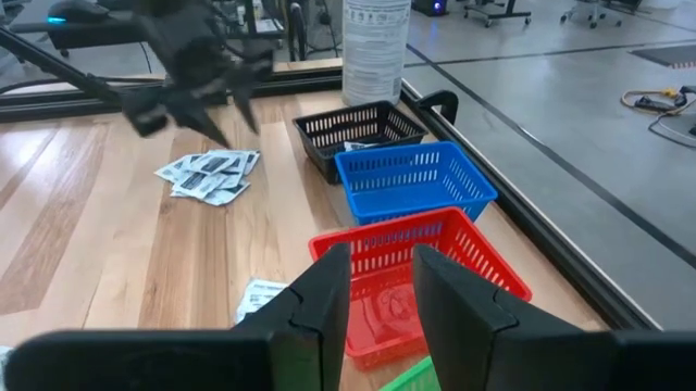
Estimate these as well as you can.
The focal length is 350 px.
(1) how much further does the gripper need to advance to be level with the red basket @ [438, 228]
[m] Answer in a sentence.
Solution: The along-axis distance from the fingertips to the red basket @ [438, 228] works out to 0.219 m.
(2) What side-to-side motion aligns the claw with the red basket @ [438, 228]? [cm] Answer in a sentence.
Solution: The sideways correction needed to align the end effector with the red basket @ [438, 228] is 7.8 cm to the right.
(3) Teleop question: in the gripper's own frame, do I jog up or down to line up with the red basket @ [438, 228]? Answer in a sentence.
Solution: For pointing at the red basket @ [438, 228], the required vertical shift in the gripper's own frame is down.
